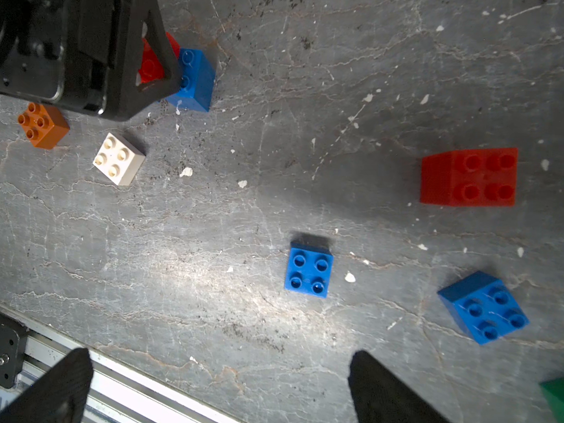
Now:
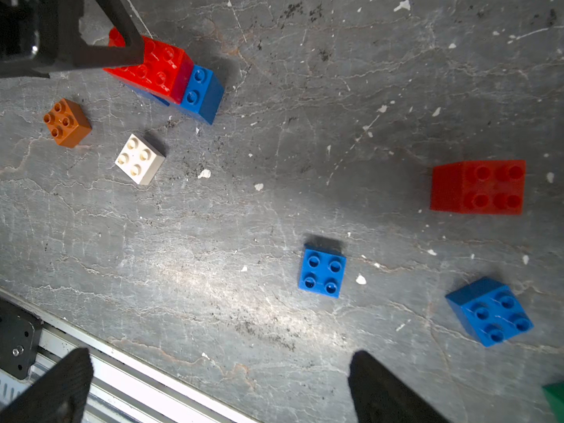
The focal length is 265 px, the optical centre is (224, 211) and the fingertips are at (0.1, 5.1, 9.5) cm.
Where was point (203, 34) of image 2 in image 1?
[179, 25]
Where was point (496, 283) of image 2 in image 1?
[490, 278]
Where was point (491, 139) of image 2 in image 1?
[482, 126]
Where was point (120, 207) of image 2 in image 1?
[101, 209]
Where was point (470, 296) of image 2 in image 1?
[462, 292]
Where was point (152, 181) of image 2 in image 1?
[133, 181]
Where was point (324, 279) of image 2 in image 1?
[311, 278]
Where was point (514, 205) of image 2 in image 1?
[506, 196]
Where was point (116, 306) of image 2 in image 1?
[102, 311]
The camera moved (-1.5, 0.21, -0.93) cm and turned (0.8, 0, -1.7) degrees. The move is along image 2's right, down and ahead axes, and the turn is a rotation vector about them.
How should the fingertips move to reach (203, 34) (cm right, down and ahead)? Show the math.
Match in image 1: (179, 25)
Lens distortion: small
Without the rotation = (179, 25) rotated by (-0.8, 0, 1.7) degrees = (185, 29)
Disparity in x = 185 - 203 = -18 px
Pixels from centre = 185 - 224 = -39 px
Depth = (focal length * move right - pixels from centre * move ahead) / disparity = (265 * (-1.5) - (-39) * (-0.93)) / (-18) = (-397.5 - 36.27) / (-18) = -433.77 / (-18) = 24.1 cm
Right of the camera ≈ -1.9 cm
Down from the camera ≈ -15.0 cm
Offset = (right, down, depth) - fingertips = (-1.9, -15.0, 24.1) - (0.1, 5.1, 9.5) = (-2.0, -20.1, 14.6) cm
Between the fingers? no
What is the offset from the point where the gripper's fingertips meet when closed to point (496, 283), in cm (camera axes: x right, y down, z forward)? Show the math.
Match in image 1: (490, 278)
Lens distortion: small
Without the rotation = (490, 278) rotated by (-0.8, 0, 1.7) degrees = (489, 290)
Disparity in x = 489 - 496 = -7 px, too small to triangulate
Depth ≈ 18.9 cm
Right of the camera ≈ 19.5 cm
Down from the camera ≈ 4.8 cm
Offset = (right, down, depth) - fingertips = (19.5, 4.8, 18.9) - (0.1, 5.1, 9.5) = (19.4, -0.3, 9.4) cm
Between the fingers? no
